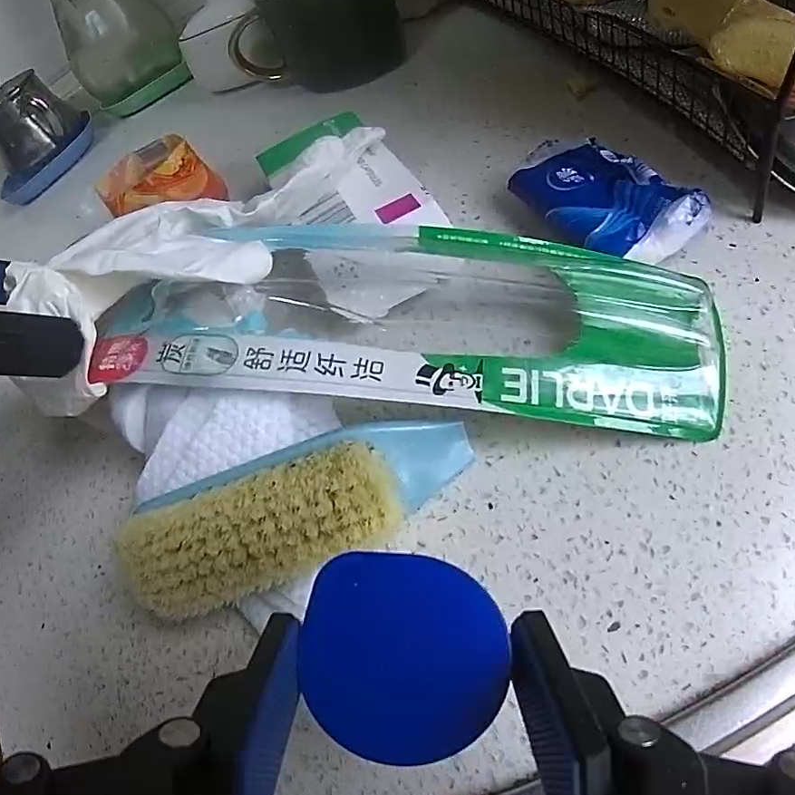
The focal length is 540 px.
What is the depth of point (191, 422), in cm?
16.3
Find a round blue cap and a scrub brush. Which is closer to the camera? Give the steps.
Round blue cap: pixel (402, 636), depth ≈ 10.1 cm
Scrub brush: pixel (260, 522), depth ≈ 14.7 cm
Compare the depths: 10.1 < 14.7
Answer: round blue cap
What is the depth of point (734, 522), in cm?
14.8
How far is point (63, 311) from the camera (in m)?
0.144
